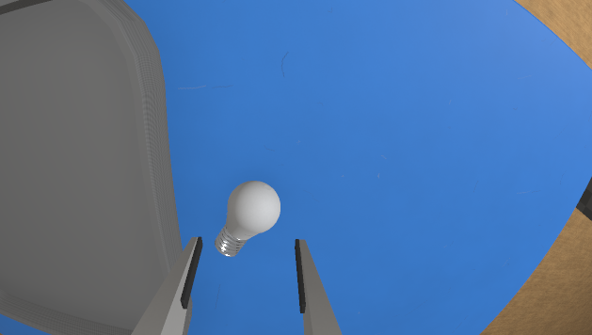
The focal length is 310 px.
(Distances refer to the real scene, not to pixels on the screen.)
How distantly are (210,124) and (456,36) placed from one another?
15.4 cm

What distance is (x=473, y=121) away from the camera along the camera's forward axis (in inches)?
7.00

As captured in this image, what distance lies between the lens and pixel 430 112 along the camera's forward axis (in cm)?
17.4

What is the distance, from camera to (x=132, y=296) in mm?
225

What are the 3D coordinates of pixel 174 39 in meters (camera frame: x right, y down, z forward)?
(-0.064, -0.069, 0.147)

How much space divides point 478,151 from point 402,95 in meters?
0.073

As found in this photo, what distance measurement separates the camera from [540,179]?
0.665 ft

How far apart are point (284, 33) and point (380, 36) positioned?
5.2 cm

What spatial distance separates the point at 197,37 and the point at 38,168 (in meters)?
0.154

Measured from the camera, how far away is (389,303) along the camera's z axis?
246 millimetres

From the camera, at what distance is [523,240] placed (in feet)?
0.756

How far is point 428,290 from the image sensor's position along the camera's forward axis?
243mm

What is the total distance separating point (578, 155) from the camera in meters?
0.197

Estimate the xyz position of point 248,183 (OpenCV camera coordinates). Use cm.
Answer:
(-2.6, 0.9, 17.0)
